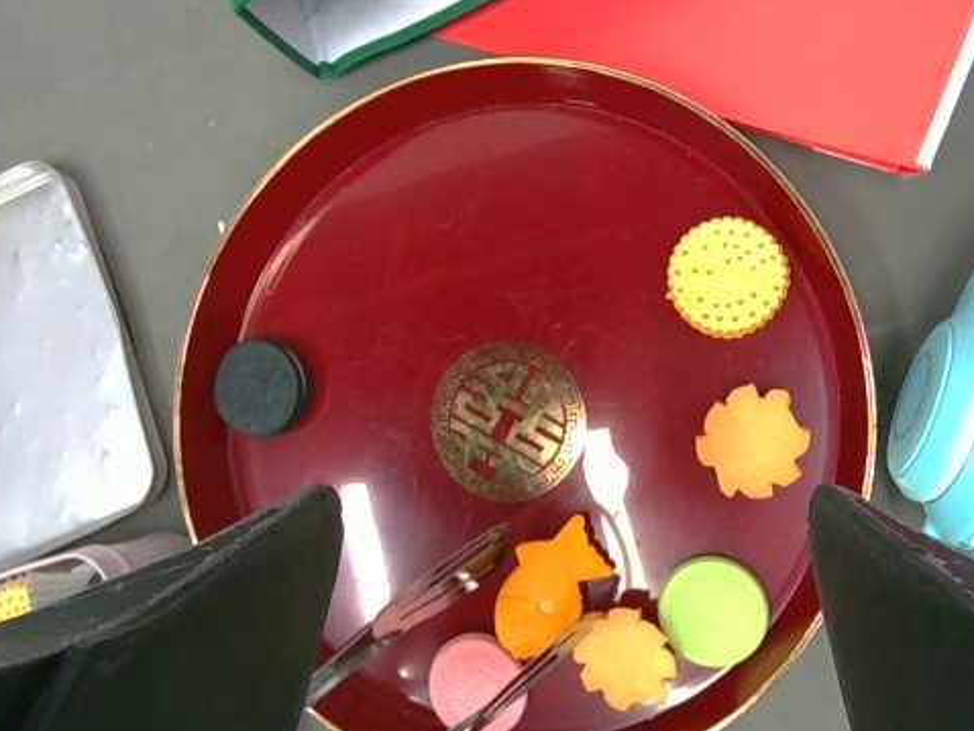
the red plate vs the red folder, which is further away
Answer: the red plate
0.6 inches wide hole, the orange cookie seen at column 752, row 442 pass or not
(yes/no)
Answer: no
At what distance from the camera does the orange cookie seen at column 752, row 442 appear? Roughly is fine. Don't use digits.
Answer: twelve inches
